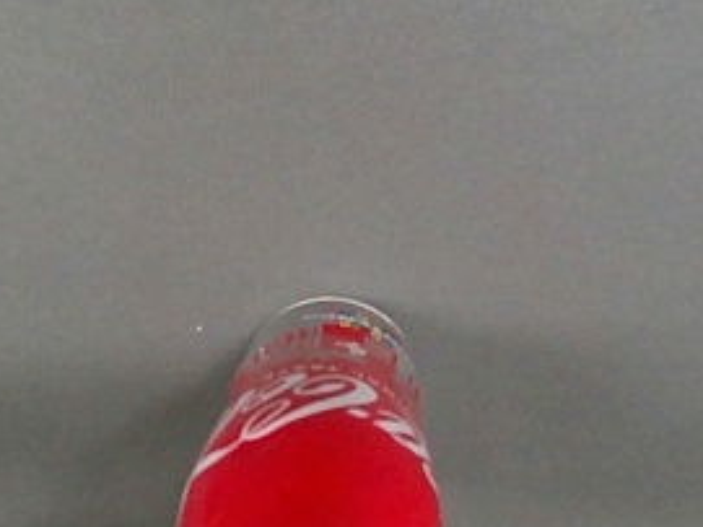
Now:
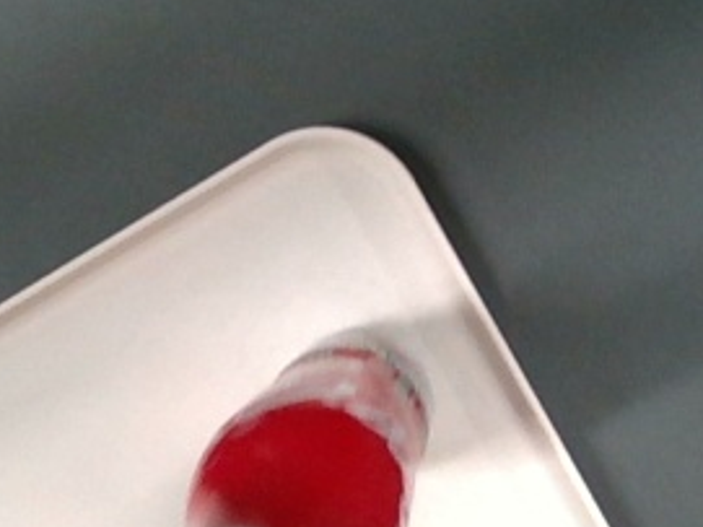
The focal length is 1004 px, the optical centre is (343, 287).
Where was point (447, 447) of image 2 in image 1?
out of view
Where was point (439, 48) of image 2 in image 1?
out of view
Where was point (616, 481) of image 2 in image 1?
out of view
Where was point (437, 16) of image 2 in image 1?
out of view
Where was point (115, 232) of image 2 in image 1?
out of view
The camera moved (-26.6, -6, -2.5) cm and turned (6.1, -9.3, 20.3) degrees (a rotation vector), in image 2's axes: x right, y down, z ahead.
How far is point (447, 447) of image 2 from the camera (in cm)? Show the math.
Match in image 1: out of view, so can't triangulate
Estimated depth ≈ 32.8 cm
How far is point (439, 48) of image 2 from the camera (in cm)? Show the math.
Match in image 1: out of view, so can't triangulate
Estimated depth ≈ 31.7 cm
